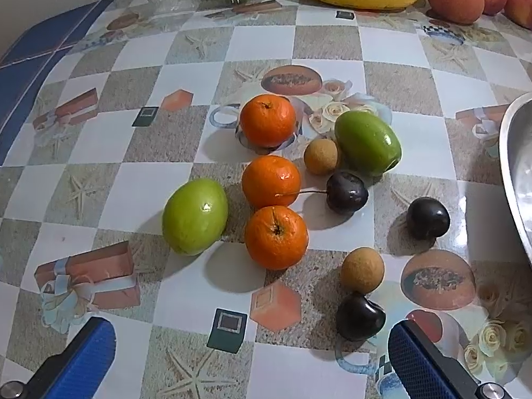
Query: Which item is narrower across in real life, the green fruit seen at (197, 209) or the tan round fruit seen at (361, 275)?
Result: the tan round fruit
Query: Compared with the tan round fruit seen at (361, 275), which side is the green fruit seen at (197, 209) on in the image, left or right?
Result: left
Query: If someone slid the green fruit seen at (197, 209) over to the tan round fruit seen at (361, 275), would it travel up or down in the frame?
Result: down
